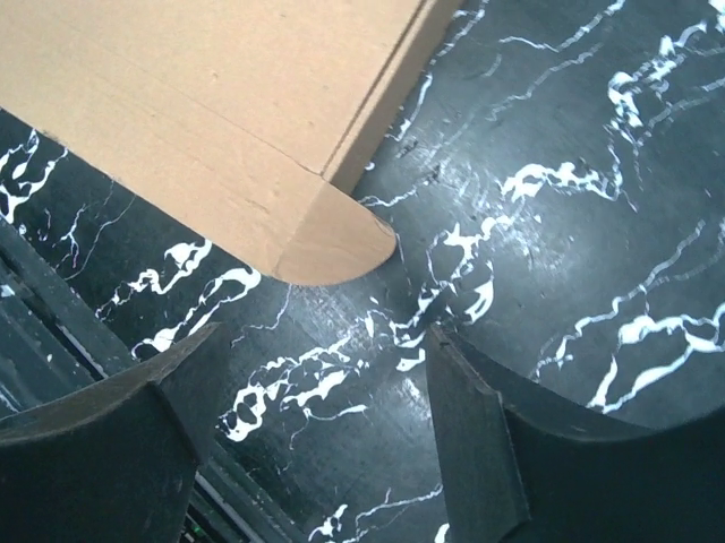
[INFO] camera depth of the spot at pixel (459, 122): 29.6 cm
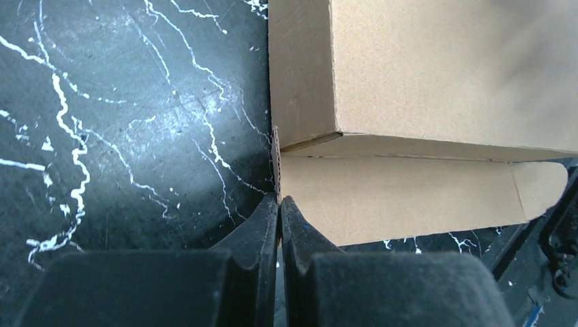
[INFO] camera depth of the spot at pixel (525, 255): 29.9 cm
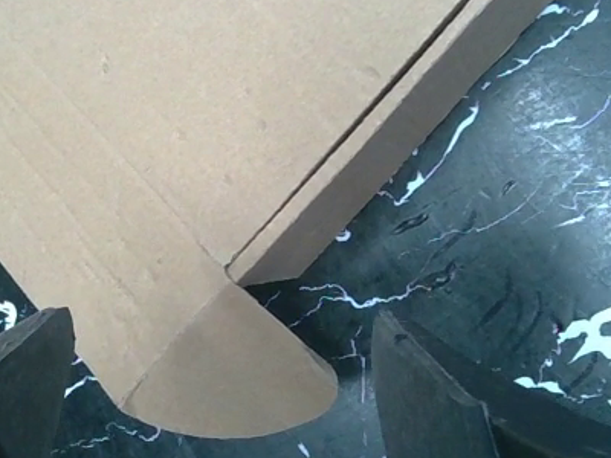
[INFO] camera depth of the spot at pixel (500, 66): 23.3 cm
